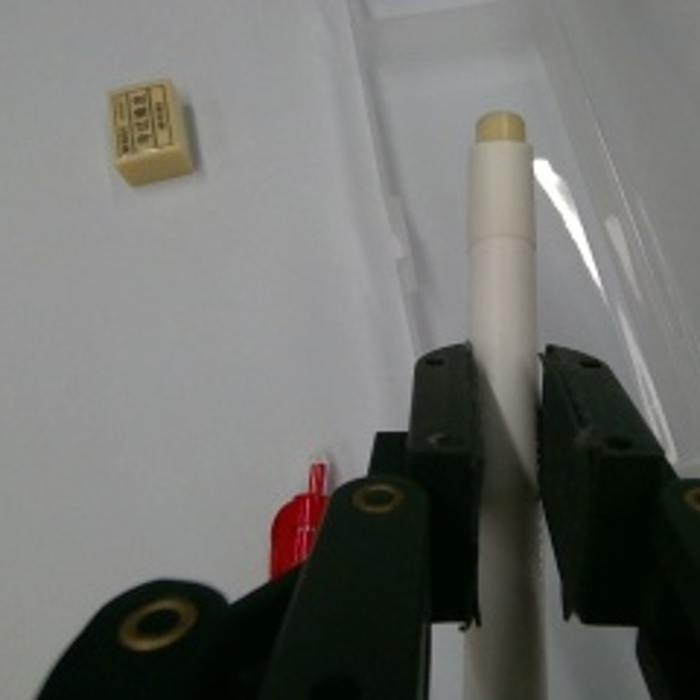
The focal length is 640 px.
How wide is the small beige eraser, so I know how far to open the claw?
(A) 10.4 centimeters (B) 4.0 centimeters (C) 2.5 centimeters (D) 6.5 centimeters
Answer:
(C)
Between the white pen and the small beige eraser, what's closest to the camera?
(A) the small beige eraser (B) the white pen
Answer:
(B)
